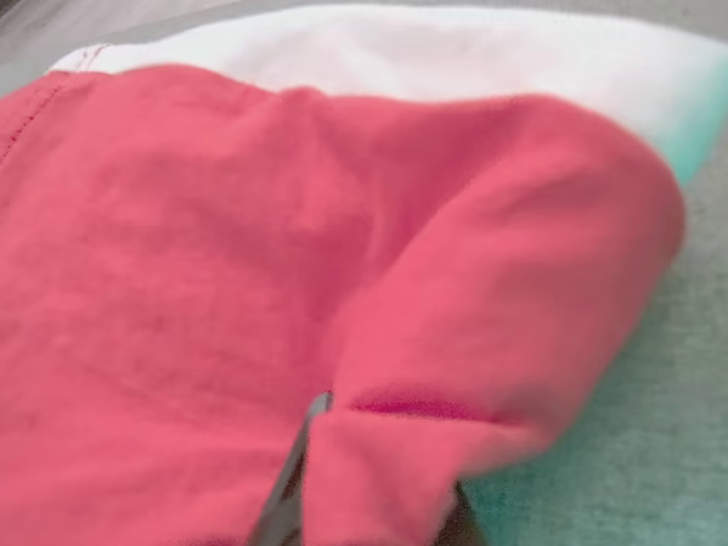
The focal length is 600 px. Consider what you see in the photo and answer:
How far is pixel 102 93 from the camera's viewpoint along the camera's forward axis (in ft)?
0.46

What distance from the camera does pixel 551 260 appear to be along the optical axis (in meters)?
0.08

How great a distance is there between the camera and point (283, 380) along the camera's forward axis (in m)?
0.10

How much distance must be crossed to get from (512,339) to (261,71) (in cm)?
8.0

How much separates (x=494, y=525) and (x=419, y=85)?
0.244ft

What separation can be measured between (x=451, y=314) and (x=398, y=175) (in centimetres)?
3.3

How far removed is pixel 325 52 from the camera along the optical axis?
12.0 cm

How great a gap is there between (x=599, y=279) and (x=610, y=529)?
35 millimetres

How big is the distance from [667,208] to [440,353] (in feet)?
0.12

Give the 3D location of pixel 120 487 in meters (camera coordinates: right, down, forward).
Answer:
(-0.037, 0.033, 0.088)

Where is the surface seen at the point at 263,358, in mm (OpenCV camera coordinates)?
(-17, 15, 102)

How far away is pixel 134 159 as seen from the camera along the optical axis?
0.12m

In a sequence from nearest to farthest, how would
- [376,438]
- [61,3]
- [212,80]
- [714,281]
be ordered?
[376,438] < [714,281] < [212,80] < [61,3]

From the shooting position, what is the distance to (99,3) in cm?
178.3

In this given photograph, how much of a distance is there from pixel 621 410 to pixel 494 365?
0.100 feet

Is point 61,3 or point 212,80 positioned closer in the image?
point 212,80

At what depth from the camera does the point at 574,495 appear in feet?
0.28

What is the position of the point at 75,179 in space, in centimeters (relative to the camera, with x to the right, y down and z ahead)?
(-5.9, -1.9, 12.7)

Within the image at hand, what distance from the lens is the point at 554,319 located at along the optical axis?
7.7 centimetres

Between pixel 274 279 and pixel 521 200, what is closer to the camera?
pixel 521 200

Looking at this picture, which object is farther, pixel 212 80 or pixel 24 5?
pixel 24 5

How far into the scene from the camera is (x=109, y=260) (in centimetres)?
11.3

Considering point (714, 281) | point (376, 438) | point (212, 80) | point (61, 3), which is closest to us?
point (376, 438)
